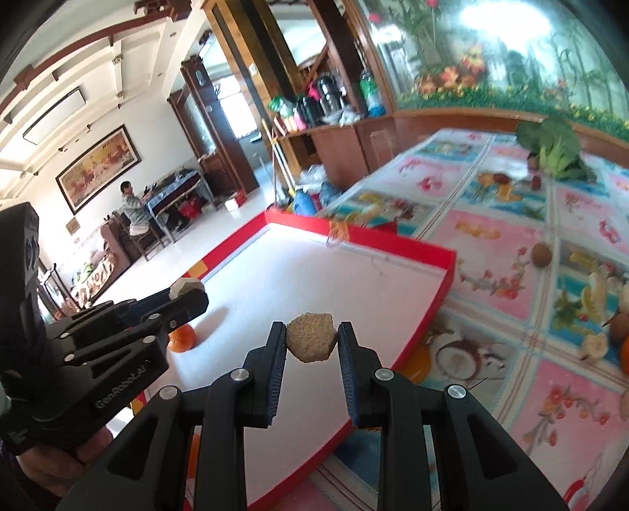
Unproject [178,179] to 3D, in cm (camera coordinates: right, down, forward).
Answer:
(-199.9, -129.2, 307.1)

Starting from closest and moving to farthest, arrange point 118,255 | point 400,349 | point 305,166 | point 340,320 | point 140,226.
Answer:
point 400,349
point 340,320
point 305,166
point 140,226
point 118,255

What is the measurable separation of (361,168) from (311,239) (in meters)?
1.313

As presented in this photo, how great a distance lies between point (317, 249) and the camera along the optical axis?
258 mm

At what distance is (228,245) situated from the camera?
0.303 m

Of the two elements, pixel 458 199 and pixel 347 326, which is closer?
pixel 347 326

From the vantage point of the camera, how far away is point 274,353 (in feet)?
0.293

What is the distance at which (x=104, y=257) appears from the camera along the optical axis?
9.592 ft

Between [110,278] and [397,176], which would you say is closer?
[397,176]

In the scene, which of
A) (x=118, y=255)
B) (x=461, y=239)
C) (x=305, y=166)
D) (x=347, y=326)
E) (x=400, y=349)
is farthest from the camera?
(x=118, y=255)

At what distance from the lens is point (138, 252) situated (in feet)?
10.584

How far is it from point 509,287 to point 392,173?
0.275m

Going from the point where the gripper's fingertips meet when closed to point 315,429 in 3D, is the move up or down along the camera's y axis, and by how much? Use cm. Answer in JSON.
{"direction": "down", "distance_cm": 5.9}

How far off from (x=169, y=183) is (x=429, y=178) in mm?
4054

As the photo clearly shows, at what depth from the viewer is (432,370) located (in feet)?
0.431

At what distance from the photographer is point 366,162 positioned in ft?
4.485

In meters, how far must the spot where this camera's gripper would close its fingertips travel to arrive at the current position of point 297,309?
0.073

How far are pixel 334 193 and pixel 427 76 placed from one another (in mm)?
990

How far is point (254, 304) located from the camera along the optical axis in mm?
224

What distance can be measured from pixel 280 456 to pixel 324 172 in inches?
73.73

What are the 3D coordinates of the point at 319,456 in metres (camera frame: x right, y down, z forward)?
(0.004, 0.095, 0.094)

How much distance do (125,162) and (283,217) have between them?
492.9cm

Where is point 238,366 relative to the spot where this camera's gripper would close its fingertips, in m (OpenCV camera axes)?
(-0.058, 0.041, 0.041)

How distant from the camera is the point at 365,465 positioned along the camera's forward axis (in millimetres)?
98

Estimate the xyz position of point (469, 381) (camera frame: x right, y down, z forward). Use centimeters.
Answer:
(9.8, 7.1, 11.4)

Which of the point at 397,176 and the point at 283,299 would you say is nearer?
the point at 283,299

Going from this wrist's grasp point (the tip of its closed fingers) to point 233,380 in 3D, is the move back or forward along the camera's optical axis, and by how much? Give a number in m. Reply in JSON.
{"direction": "back", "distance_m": 0.058}
